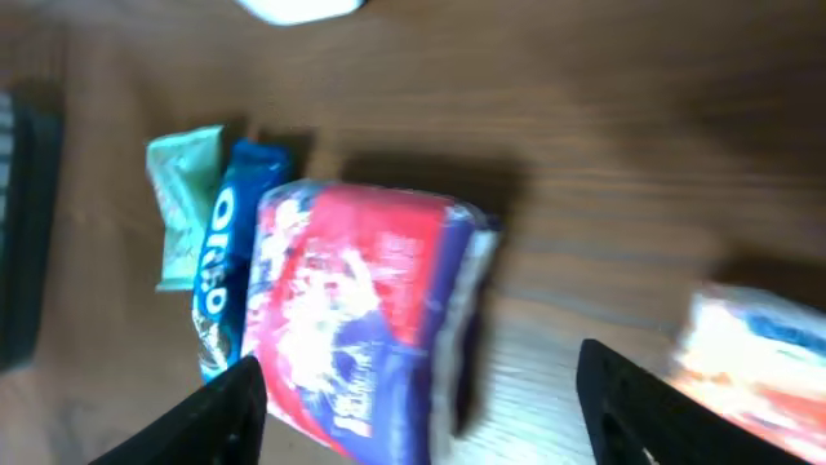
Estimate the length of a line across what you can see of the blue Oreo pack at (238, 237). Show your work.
True size ≈ 15.6 cm
Endpoints: (201, 369), (265, 146)
Size in pixels = √((265 - 201)² + (369 - 146)²) = 232 px
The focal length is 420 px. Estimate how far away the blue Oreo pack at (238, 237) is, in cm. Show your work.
Depth = focal length × true size / size in pixels = 420 × 15.6 / 232 = 28.2 cm
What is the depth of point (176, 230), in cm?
31.9
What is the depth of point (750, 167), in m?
0.166
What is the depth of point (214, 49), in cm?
34.5
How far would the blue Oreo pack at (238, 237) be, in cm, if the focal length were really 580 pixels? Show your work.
Depth = focal length × true size / size in pixels = 580 × 15.6 / 232 = 39.0 cm
